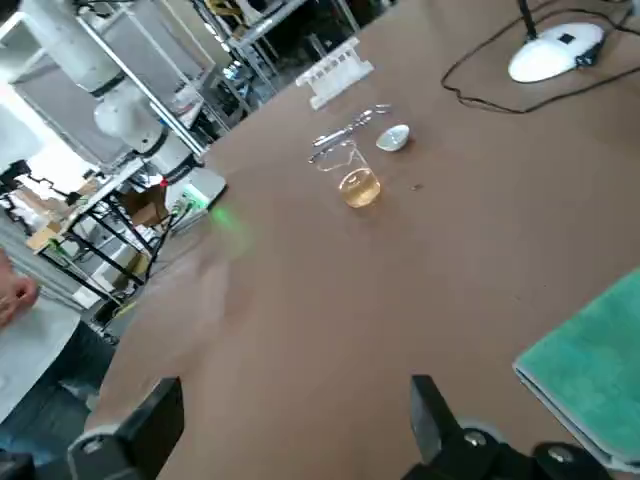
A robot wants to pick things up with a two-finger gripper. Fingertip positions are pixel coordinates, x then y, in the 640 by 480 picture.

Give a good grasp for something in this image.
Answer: [[340, 201], [378, 171]]

